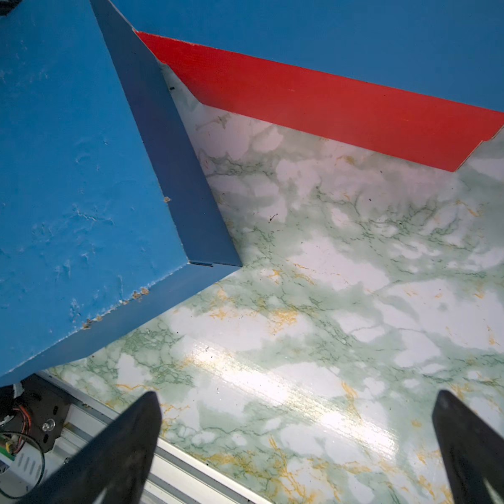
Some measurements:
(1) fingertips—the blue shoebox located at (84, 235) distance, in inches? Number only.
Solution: 8
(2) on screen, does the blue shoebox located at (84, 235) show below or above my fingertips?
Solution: above
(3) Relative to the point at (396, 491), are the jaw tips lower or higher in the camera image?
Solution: higher
